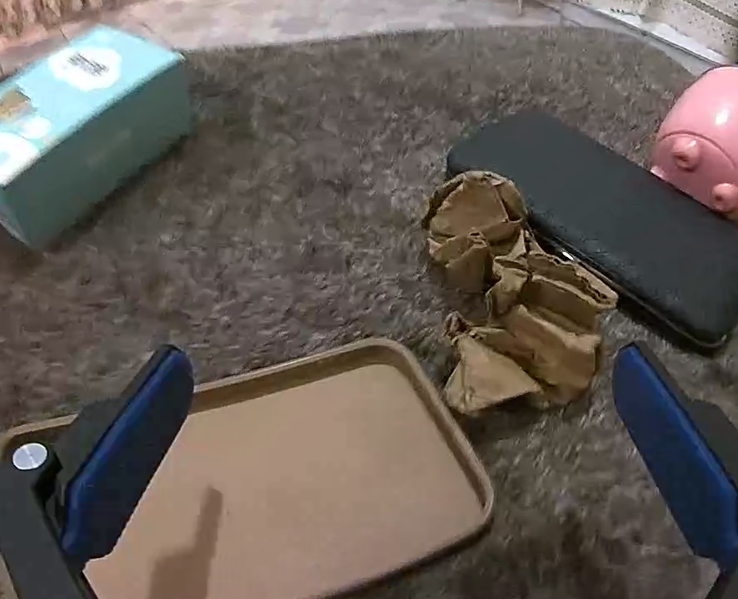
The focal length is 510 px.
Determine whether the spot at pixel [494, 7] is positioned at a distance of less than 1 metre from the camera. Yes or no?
No
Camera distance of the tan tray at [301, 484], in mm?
About 147 millimetres.
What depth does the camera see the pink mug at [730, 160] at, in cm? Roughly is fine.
Somewhere near 20 centimetres.
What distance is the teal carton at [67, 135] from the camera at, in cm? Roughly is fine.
Maybe 18 centimetres.
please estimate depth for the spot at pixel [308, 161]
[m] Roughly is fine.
Its depth is about 0.24 metres.
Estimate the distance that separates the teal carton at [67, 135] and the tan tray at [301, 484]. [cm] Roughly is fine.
Around 16 centimetres, point to point.
